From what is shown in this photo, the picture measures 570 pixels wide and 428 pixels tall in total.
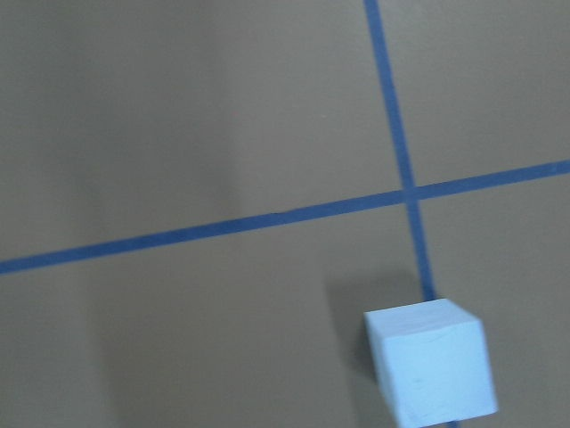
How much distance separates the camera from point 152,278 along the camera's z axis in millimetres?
294

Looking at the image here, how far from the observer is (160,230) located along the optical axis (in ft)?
0.959

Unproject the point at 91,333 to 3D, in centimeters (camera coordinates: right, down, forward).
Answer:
(-14.0, 8.5, 29.8)

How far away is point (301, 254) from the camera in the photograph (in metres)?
0.292

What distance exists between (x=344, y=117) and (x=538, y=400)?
248mm

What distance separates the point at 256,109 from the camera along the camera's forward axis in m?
0.286

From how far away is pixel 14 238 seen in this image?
0.293 metres

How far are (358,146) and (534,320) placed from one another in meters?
0.177

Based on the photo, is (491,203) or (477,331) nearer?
(477,331)

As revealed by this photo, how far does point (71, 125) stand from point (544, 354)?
373 mm

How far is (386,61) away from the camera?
28.5cm

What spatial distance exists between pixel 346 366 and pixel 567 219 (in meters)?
0.187

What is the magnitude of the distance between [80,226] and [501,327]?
308 mm

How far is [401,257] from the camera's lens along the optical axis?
11.50 inches

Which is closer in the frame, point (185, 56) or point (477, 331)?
point (477, 331)

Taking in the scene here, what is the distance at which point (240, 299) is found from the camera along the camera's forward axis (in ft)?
0.965

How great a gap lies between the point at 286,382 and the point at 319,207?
0.129 m

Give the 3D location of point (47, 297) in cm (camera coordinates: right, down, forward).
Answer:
(-17.0, 5.9, 29.6)

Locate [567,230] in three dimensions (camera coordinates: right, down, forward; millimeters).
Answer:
(200, 10, 291)

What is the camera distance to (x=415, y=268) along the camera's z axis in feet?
0.960
